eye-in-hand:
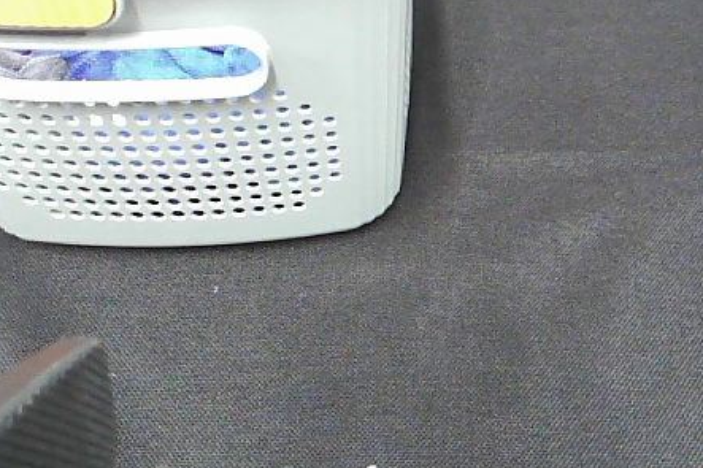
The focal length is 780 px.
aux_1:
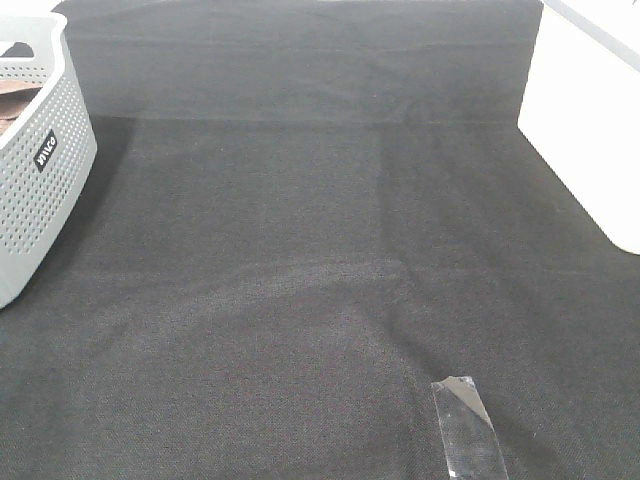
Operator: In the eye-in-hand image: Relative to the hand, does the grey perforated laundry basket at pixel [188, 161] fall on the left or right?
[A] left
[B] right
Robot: [A] left
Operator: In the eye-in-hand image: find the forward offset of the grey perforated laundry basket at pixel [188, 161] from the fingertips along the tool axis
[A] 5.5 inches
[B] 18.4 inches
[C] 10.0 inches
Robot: [C] 10.0 inches
